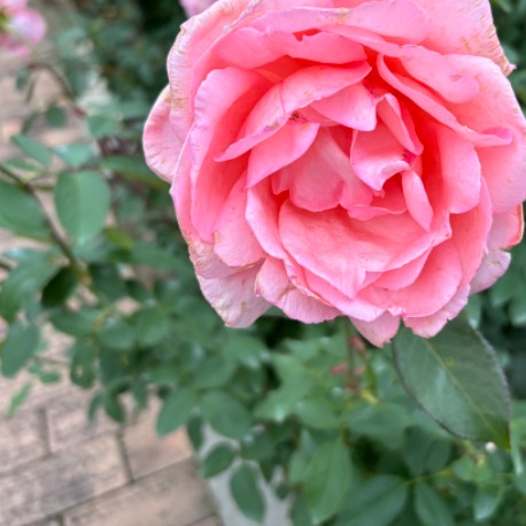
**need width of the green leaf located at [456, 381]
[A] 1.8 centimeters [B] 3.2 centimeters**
B

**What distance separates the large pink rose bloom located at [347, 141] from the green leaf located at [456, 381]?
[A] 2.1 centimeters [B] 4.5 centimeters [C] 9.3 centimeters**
C

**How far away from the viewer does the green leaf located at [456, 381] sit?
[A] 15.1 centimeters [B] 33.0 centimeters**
B

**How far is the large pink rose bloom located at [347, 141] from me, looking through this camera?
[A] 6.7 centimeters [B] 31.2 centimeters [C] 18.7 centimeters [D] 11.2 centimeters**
B

